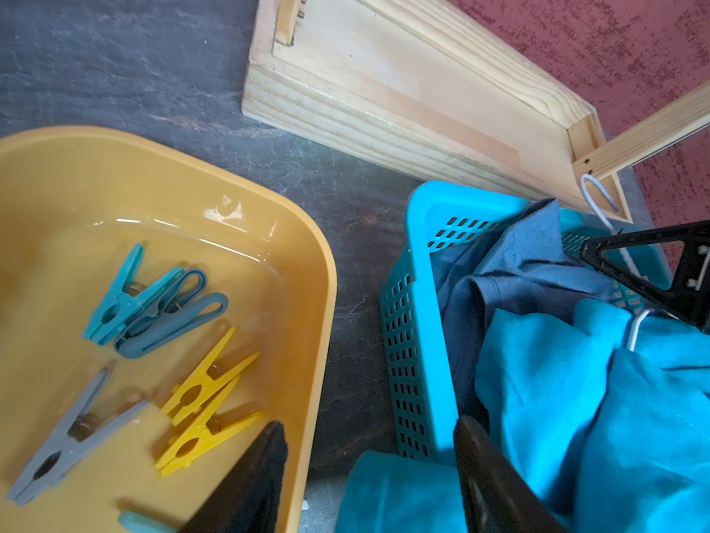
Input: For the shallow yellow plastic tray at <179, 184> to reach the slate-blue t-shirt at <515, 272>, which vertical direction in the image does it need to move?
A) down
B) up
Output: A) down
Input: Which horizontal direction does the teal perforated plastic basket at <402, 345> take toward the shallow yellow plastic tray at <179, 184> in this image, right or left?
A) left
B) right
Output: A) left
Input: Quick check: is the slate-blue t-shirt at <515, 272> to the right of the end effector?
A) Yes
B) No
Output: A) Yes
Input: Relative to where the teal perforated plastic basket at <402, 345> is in the frame, is the shallow yellow plastic tray at <179, 184> up or down?
A) down
B) up
Output: B) up
Input: Moving the gripper 20 cm ahead, are its fingertips carried past the slate-blue t-shirt at <515, 272>?
A) Yes
B) No
Output: A) Yes
